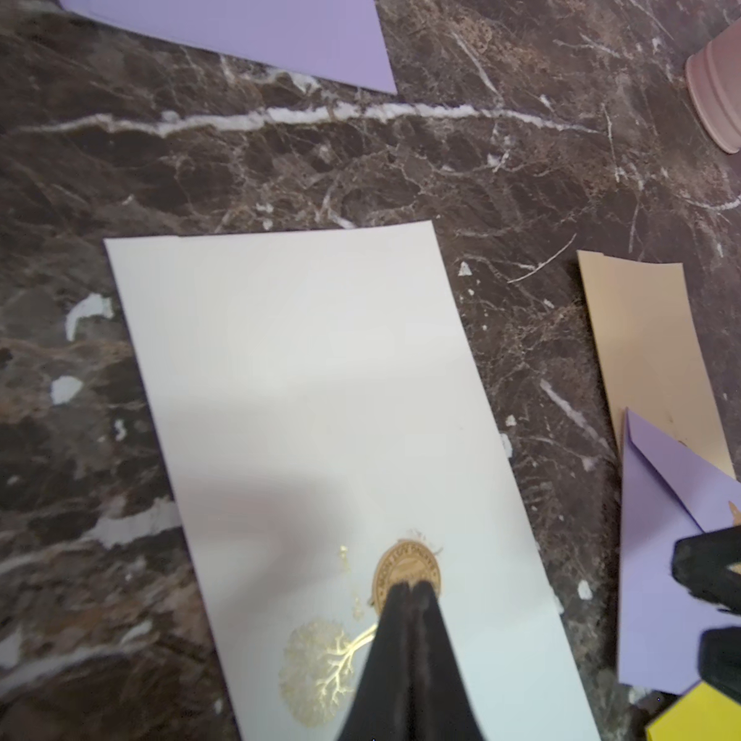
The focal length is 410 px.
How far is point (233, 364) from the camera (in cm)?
11.8
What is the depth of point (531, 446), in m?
0.17
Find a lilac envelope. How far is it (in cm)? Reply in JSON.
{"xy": [678, 495], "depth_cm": 20.8}
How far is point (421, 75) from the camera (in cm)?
18.5
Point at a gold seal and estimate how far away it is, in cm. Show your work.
Pixel: (407, 562)
Endpoints: (373, 583), (436, 562)
Size in the image = √((436 - 373)² + (583 - 562)²) = 66 px
Physical size ≈ 2.2 cm
Distance from the camera = focal length · physical size / size in the image = 410 · 2.2 / 66 = 13.7 cm
